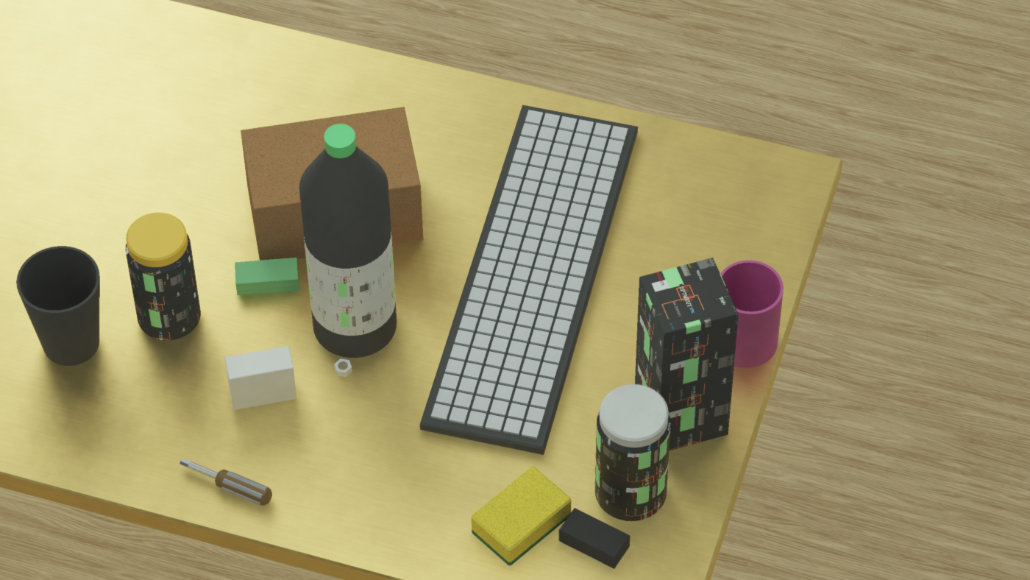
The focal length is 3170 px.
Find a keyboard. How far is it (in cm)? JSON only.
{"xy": [530, 280], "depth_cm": 333.2}
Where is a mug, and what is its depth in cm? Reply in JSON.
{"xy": [755, 310], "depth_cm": 331.1}
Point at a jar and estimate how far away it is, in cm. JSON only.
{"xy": [162, 276], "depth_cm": 321.4}
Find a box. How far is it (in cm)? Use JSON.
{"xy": [260, 377], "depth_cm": 322.2}
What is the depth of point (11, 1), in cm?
359.1
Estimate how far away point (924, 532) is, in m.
4.08
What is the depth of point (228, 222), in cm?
340.2
